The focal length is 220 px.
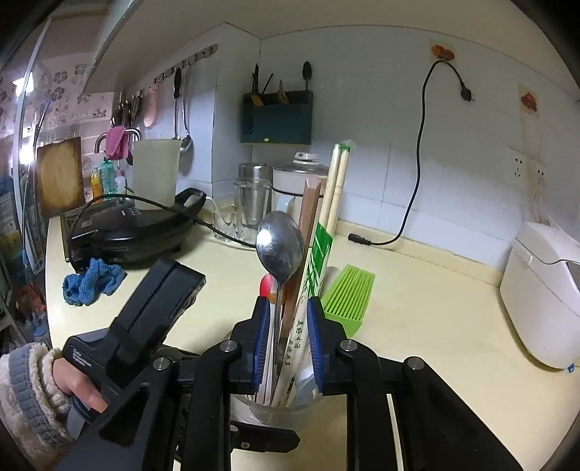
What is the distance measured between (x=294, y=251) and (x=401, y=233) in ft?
1.703

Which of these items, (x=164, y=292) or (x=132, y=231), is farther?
(x=132, y=231)

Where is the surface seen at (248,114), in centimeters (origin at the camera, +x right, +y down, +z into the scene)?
(-11.6, -40.8, 59.0)

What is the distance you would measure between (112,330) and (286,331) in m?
0.118

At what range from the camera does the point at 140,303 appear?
110 millimetres

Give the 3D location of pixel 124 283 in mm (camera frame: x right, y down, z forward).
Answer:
(-311, 69, 343)

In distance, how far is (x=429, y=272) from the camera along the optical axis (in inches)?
18.69

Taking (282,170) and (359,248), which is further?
(359,248)

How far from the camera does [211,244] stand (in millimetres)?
532

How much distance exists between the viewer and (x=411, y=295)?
387 mm

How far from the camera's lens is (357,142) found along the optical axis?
0.535 meters

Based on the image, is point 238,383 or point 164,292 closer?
point 238,383

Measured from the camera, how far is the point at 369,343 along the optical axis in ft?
0.920

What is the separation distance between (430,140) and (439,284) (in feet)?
1.157

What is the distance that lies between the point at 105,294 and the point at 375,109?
0.743 metres

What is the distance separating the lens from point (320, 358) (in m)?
0.076

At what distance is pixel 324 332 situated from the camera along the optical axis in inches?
3.49

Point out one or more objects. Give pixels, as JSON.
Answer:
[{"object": "crumpled blue cloth", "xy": [91, 282]}]
